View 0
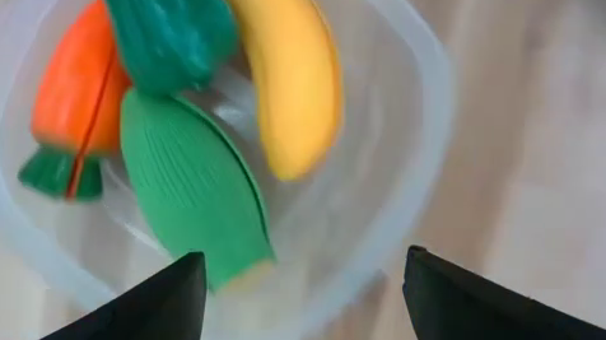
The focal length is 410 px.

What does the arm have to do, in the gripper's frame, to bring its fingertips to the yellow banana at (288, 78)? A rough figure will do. About 0 cm to the left, 4 cm up and 7 cm forward.
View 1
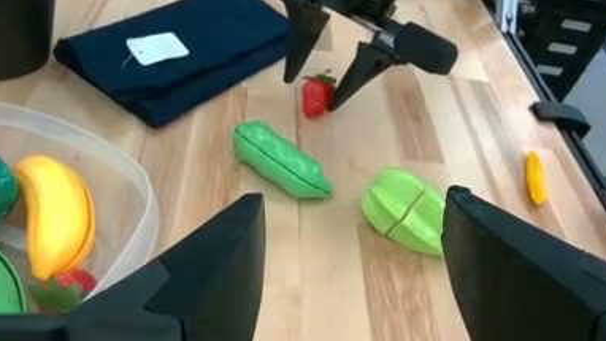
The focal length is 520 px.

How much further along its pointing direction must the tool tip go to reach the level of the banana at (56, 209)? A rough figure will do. 17 cm forward.
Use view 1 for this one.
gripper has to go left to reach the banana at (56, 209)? yes
